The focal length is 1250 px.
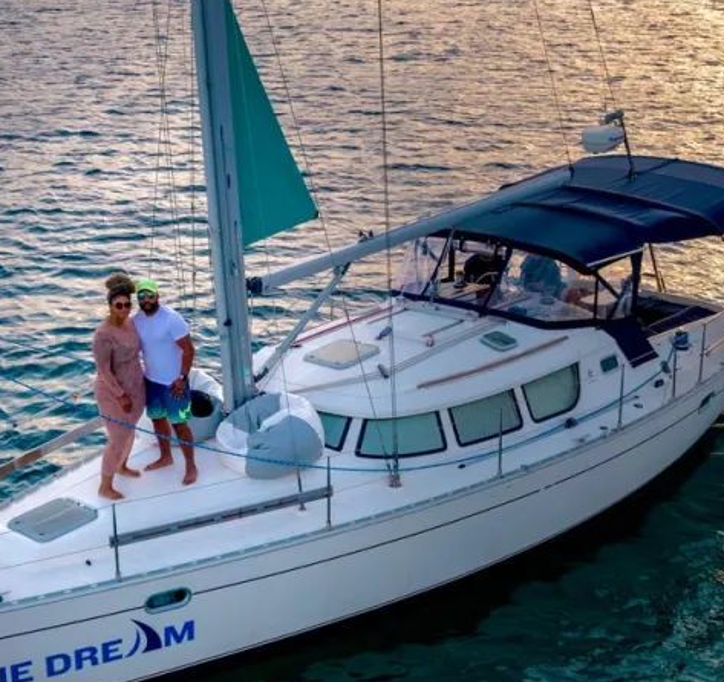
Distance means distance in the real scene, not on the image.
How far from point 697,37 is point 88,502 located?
43.7m

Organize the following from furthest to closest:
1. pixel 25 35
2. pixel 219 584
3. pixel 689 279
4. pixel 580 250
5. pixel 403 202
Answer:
pixel 25 35 → pixel 403 202 → pixel 689 279 → pixel 580 250 → pixel 219 584

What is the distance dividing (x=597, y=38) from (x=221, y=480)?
4060 cm

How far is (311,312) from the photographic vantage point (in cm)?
1540

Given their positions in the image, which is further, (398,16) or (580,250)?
(398,16)

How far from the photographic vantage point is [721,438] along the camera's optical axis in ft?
64.7

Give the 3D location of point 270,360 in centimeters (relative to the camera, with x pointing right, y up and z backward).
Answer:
(-120, -25, -1623)

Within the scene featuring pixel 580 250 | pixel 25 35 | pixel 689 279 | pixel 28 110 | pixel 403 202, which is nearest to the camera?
pixel 580 250

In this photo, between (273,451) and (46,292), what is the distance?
11.8 m

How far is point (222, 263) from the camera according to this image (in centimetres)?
1407

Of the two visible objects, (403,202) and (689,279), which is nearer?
(689,279)

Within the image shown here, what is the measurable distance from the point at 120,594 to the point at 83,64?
3703 cm

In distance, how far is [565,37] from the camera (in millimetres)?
51811

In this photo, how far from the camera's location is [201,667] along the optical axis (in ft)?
45.8

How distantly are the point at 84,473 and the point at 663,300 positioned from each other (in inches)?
378

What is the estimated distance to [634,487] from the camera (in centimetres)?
1740

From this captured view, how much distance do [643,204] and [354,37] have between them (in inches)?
1410

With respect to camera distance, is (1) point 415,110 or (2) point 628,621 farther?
(1) point 415,110

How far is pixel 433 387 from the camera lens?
51.5 ft

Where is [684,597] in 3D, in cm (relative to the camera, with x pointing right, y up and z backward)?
(410, -325, -1613)

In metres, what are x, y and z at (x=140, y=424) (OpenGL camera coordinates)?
(-2.82, -1.06, -15.85)

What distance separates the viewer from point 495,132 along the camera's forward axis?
36925mm

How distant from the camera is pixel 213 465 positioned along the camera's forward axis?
1498 cm
